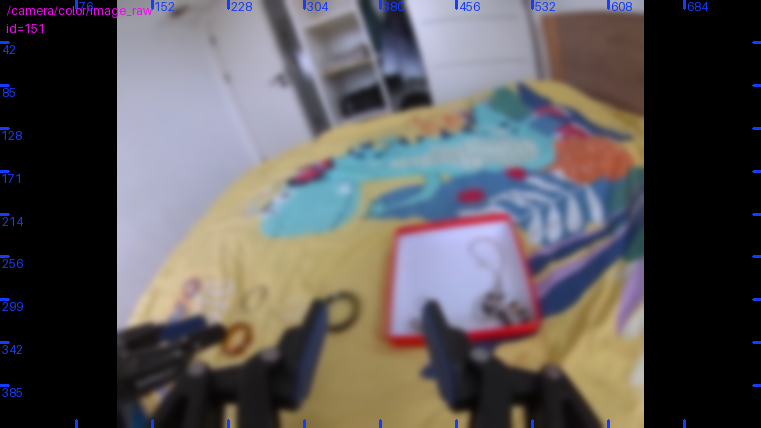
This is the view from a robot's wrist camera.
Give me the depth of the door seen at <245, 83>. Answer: 1.86 m.
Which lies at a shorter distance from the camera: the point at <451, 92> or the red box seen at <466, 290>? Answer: The red box seen at <466, 290>.
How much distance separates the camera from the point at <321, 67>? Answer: 1.50 m.
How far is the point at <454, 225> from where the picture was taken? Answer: 0.43 m.
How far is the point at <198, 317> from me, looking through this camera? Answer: 0.20 m.
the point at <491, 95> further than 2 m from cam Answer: No.
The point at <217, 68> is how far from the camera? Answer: 1.83 m.
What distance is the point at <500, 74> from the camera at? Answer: 1.28 m.
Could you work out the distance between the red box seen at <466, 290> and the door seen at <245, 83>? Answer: 2.40 m.
